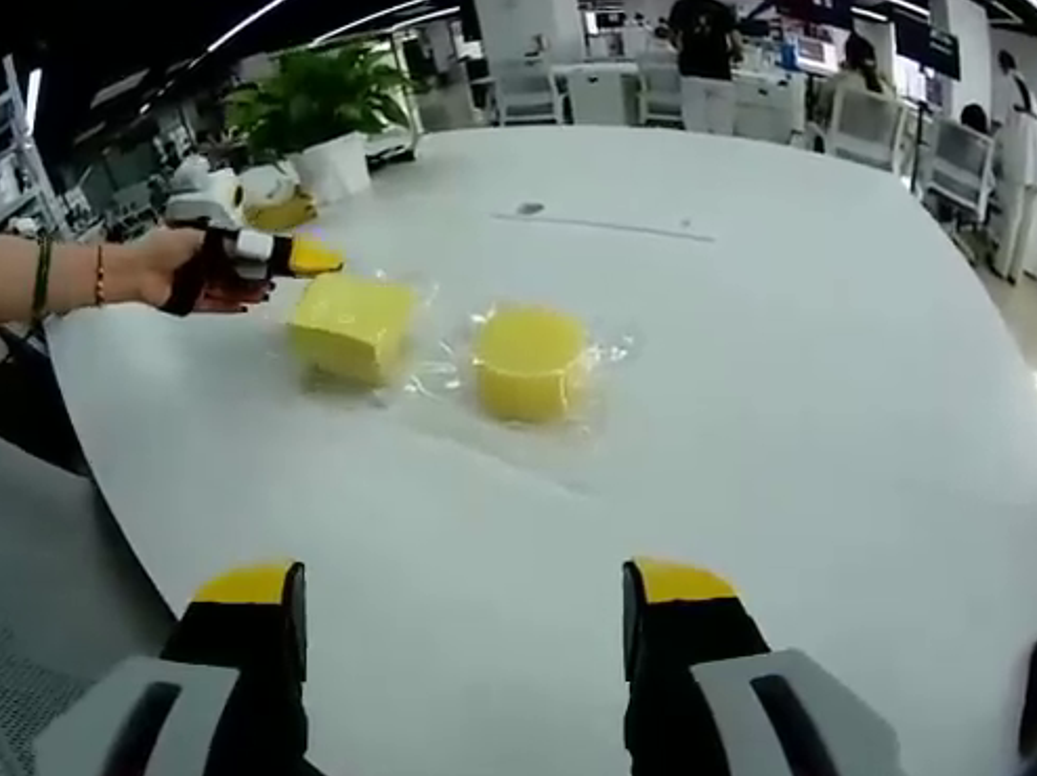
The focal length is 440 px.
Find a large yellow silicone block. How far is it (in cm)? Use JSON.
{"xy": [527, 349], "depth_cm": 29.5}
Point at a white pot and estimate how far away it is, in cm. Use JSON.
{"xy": [330, 168], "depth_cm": 76.0}
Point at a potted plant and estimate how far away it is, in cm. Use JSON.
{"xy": [307, 116], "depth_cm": 65.4}
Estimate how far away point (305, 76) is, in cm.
63.6
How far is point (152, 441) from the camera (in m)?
0.37
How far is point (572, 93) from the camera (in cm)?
261.3
